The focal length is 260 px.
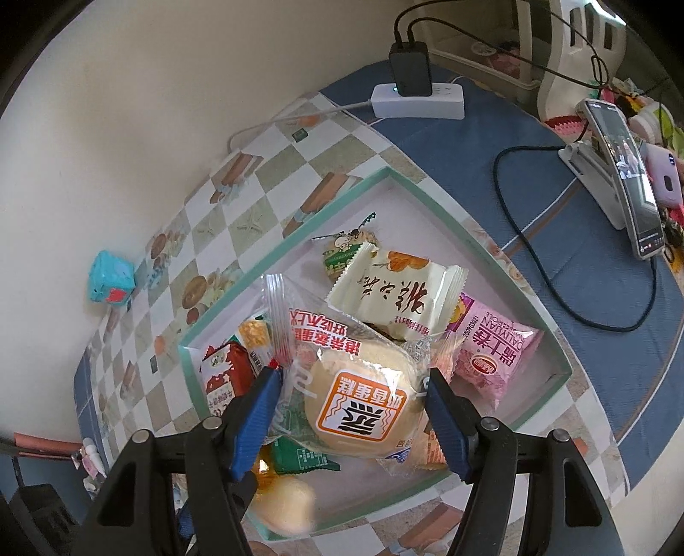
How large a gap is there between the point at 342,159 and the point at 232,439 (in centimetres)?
29.3

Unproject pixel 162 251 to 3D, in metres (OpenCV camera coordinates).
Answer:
(-0.316, -0.087, 0.366)

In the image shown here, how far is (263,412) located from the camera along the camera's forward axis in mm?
87

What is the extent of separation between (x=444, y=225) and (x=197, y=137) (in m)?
0.392

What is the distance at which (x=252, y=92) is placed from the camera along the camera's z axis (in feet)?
0.971

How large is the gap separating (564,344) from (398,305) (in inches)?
5.77

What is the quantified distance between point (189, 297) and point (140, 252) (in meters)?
0.239

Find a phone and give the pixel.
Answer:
[633, 180]

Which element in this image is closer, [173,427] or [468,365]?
[468,365]

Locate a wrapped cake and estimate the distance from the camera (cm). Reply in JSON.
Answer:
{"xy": [359, 411], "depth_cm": 9.4}

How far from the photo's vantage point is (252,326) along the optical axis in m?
0.219

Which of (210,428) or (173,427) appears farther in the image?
(173,427)

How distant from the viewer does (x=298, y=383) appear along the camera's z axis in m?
0.096

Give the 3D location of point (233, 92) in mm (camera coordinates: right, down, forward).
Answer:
(-174, -321, 279)

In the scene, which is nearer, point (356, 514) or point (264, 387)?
point (264, 387)

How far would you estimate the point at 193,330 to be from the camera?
0.250 meters

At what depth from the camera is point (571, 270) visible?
0.541 feet

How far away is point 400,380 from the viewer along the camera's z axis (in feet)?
0.330

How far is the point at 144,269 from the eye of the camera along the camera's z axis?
380 millimetres
